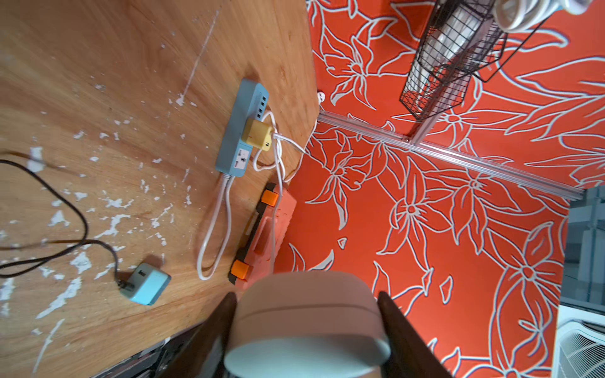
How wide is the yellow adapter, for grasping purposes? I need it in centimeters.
The yellow adapter measures 4.9 cm across.
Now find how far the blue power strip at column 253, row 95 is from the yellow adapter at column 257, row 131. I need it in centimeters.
The yellow adapter at column 257, row 131 and the blue power strip at column 253, row 95 are 6.0 cm apart.
